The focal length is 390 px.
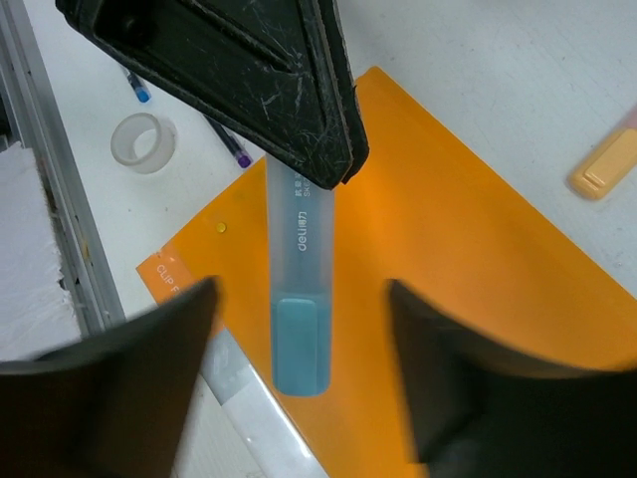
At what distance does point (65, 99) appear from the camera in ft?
1.272

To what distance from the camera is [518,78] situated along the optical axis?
278mm

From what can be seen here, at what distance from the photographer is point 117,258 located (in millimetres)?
334

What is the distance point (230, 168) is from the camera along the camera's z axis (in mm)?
323

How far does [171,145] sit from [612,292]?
344mm

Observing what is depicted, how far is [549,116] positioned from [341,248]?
171 millimetres

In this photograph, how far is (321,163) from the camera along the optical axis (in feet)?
0.387

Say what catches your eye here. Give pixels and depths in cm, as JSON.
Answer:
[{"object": "highlighter", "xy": [299, 299], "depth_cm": 13.4}]

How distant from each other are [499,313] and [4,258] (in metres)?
0.431

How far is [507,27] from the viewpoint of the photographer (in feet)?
0.941

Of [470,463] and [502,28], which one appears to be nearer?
[470,463]

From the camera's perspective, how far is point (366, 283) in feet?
0.882

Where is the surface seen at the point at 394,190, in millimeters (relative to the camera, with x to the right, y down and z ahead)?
(54, -39, 279)

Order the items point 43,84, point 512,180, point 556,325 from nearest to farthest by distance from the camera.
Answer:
point 556,325 → point 512,180 → point 43,84

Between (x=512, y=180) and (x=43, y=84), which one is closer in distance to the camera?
(x=512, y=180)

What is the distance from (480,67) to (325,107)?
0.229 m

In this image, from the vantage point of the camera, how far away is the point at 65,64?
15.61 inches

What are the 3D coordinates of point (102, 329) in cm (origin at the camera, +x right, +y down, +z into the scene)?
(-19.2, 7.4, 34.2)
